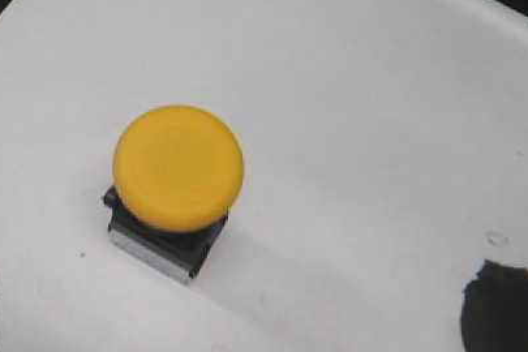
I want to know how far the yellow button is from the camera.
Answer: Close to 18.4cm.
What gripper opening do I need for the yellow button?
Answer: Around 3.7cm across.
